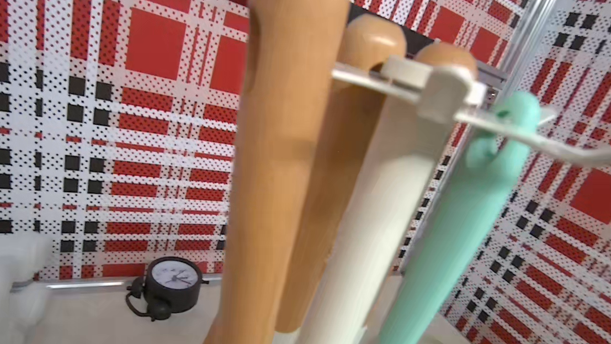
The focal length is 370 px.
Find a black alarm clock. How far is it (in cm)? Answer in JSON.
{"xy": [169, 285], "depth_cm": 57.5}
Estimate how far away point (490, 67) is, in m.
0.712
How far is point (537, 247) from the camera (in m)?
0.723
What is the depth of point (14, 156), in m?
0.482
